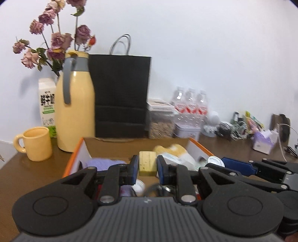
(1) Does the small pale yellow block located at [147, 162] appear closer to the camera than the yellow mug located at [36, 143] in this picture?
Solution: yes
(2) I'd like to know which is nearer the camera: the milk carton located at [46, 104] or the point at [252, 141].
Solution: the milk carton located at [46, 104]
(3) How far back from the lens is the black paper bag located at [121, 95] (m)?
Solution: 0.509 m
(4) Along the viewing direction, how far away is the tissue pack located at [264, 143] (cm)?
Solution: 49.1 cm
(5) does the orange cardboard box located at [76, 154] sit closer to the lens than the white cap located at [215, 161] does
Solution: no
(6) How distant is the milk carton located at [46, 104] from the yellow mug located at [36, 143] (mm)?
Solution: 187 mm
